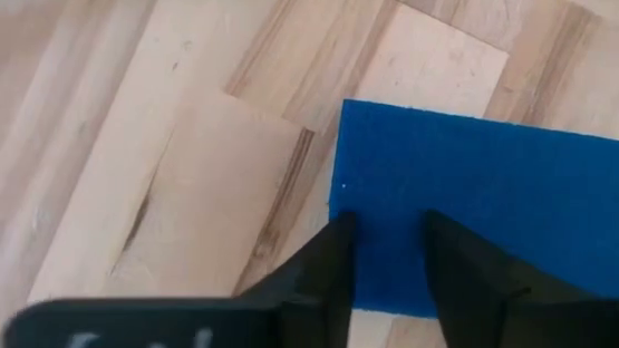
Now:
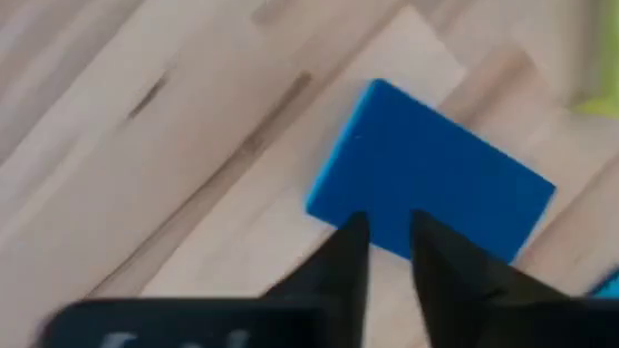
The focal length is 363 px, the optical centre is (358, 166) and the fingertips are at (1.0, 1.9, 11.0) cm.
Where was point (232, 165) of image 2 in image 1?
[255, 267]
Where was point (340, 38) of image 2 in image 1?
[333, 74]
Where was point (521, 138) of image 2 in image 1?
[613, 113]
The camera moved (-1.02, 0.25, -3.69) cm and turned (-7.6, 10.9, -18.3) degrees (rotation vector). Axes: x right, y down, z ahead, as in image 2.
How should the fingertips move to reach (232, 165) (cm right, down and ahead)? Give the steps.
In image 1: (255, 267)
Lens distortion: small
Without the rotation = (255, 267) rotated by (7.6, -10.9, 18.3) degrees = (158, 173)
Disparity in x = 158 - 232 = -74 px
Pixels from centre = 158 - 358 = -200 px
Depth = (focal length × move right - pixels from centre × move ahead) / disparity = (363 × (-1.02) - (-200) × (-3.69)) / (-74) = (-370.26 - 738) / (-74) = -1108.26 / (-74) = 15.0 cm
Right of the camera = (x - centre x) × depth / focal length = (232 - 358) × 15.0 / 363 = -5.2 cm
Down from the camera = (y - centre y) × depth / focal length = (165 - 166) × 15.0 / 363 = 0.0 cm
Offset = (right, down, depth) - fingertips = (-5.2, 0.0, 15.0) - (1.0, 1.9, 11.0) = (-6.2, -1.9, 4.0) cm
If I closed now, would that point be between the fingertips? no
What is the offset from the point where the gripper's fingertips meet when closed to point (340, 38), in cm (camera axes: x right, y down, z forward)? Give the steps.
In image 1: (333, 74)
Lens distortion: small
Without the rotation = (333, 74) rotated by (7.6, -10.9, 18.3) degrees = (301, 3)
Disparity in x = 301 - 340 = -39 px
Pixels from centre = 301 - 358 = -57 px
Depth = (focal length × move right - pixels from centre × move ahead) / disparity = (363 × (-1.02) - (-57) × (-3.69)) / (-39) = (-370.26 - 210.33) / (-39) = -580.59 / (-39) = 14.9 cm
Right of the camera = (x - centre x) × depth / focal length = (340 - 358) × 14.9 / 363 = -0.7 cm
Down from the camera = (y - centre y) × depth / focal length = (38 - 166) × 14.9 / 363 = -5.3 cm
Offset = (right, down, depth) - fingertips = (-0.7, -5.3, 14.9) - (1.0, 1.9, 11.0) = (-1.7, -7.2, 3.9) cm
If I closed now, would that point be between the fingertips? no
